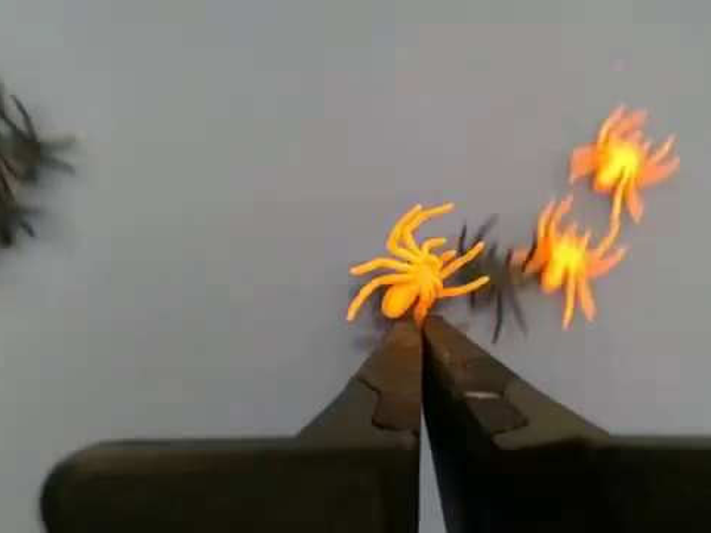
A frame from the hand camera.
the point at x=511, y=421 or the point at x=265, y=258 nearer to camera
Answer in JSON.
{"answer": "point at x=511, y=421"}

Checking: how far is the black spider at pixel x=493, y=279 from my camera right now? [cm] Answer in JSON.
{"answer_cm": 14.1}

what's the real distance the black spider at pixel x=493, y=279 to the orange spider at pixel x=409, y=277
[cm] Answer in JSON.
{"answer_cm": 2.6}

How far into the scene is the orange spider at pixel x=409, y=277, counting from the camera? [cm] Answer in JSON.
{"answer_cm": 13.6}

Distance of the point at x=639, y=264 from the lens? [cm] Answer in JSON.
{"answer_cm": 14.4}

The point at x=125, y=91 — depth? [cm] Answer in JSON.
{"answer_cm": 14.7}

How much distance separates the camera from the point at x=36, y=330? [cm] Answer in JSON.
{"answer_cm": 13.5}

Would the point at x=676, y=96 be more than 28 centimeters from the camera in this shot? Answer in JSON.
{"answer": false}

